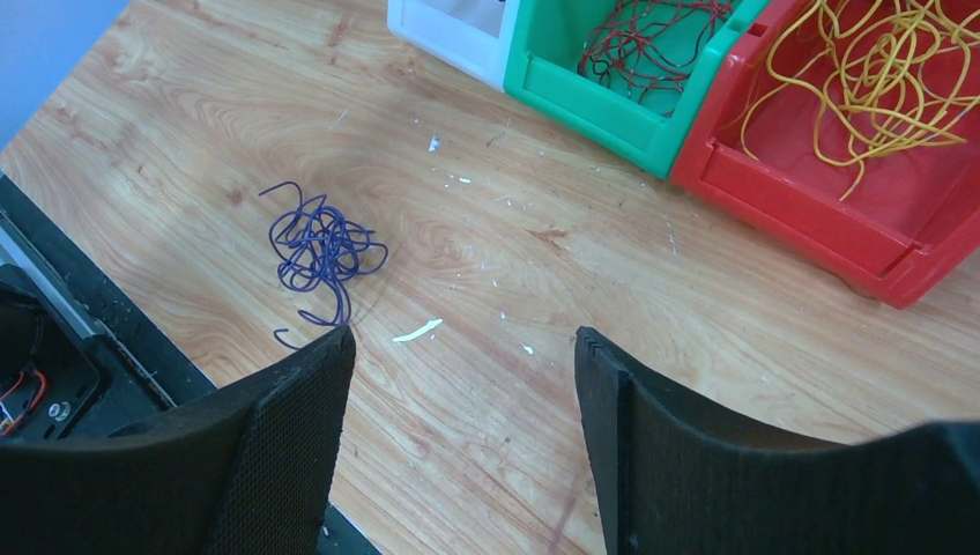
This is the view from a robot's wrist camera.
### If the image were mistakenly rotated a full 360 degrees, which side of centre would the red plastic bin seen at (x=889, y=237) land on, left or right?
right

### In a vertically flipped version of this photo, is the red plastic bin seen at (x=889, y=237) on the left or right?
right

